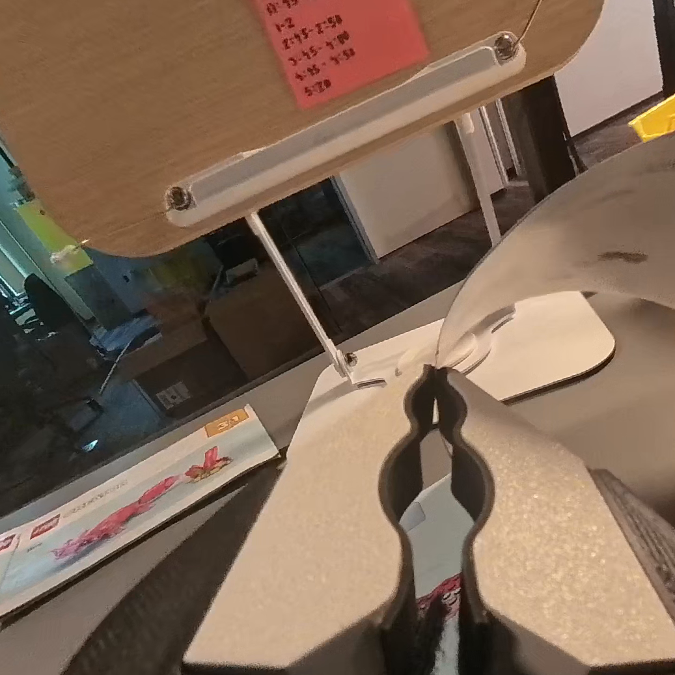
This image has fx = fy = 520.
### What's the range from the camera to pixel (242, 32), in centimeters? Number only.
32.9

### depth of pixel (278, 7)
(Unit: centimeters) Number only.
32.6

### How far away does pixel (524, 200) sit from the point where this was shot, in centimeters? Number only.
360.2

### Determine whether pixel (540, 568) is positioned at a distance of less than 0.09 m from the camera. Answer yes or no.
yes

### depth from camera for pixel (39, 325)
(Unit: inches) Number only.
197.8

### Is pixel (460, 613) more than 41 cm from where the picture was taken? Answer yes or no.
no

